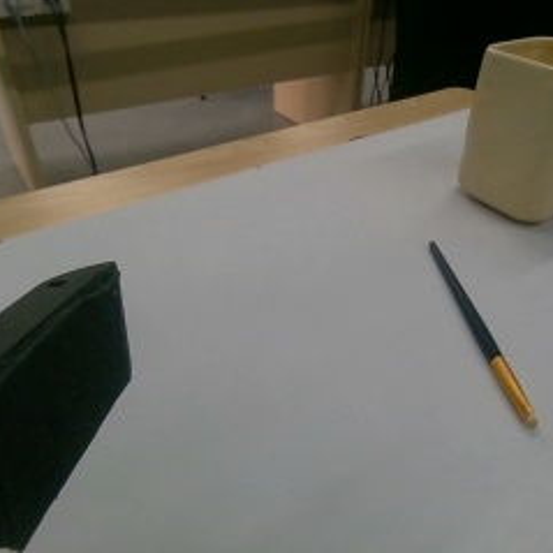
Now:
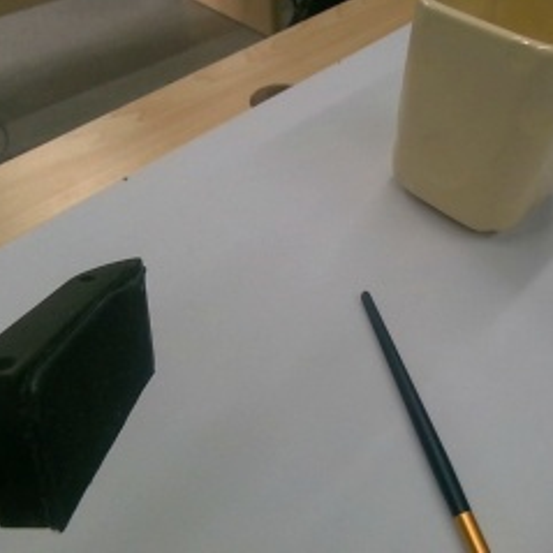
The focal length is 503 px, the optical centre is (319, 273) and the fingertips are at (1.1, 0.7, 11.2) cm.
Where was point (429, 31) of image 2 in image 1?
[490, 68]
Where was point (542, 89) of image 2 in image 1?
out of view
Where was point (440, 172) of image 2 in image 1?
[494, 173]
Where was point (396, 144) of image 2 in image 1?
[461, 159]
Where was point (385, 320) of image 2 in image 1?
[448, 261]
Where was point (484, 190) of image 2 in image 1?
[527, 183]
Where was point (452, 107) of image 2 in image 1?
[505, 120]
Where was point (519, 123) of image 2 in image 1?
[552, 127]
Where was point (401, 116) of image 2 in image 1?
[467, 132]
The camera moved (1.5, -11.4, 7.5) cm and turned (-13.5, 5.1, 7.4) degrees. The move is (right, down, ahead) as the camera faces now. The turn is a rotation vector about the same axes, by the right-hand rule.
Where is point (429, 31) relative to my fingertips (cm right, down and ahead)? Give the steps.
In image 1: (490, 68)
Lens distortion: small
Without the rotation = (490, 68) rotated by (13.5, -5.1, -7.4) degrees = (423, -101)
Shift in y = -101 - 31 = -132 px
Pixels from centre = -101 - 273 = -374 px
Depth = (focal length * move down - pixels from centre * move ahead) / shift = (503 * (-11.4) - (-374) * 7.5) / (-132) = (-5734.2 - (-2805)) / (-132) = -2929.2 / (-132) = 22.2 cm
Right of the camera = (x - centre x) * depth / focal length = (429 - 319) * 22.2 / 503 = 4.9 cm
Down from the camera = (y - centre y) * depth / focal length = (31 - 273) * 22.2 / 503 = -10.7 cm
From the fingertips = (right, down, depth) - fingertips = (4.9, -10.7, 22.2) - (1.1, 0.7, 11.2) = (3.8, -11.4, 11.0) cm
If I closed now, would that point be between the fingertips? no
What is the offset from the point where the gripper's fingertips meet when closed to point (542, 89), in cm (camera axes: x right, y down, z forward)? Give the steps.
In image 1: out of view, so can't triangulate
Estimated depth ≈ 20.4 cm
Right of the camera = (x - centre x) * depth / focal length = (542 - 319) * 20.4 / 503 = 9.0 cm
Down from the camera = (y - centre y) * depth / focal length = (89 - 273) * 20.4 / 503 = -7.5 cm
From the fingertips = (right, down, depth) - fingertips = (9.0, -7.5, 20.4) - (1.1, 0.7, 11.2) = (7.9, -8.2, 9.2) cm
If I closed now, would that point be between the fingertips? no
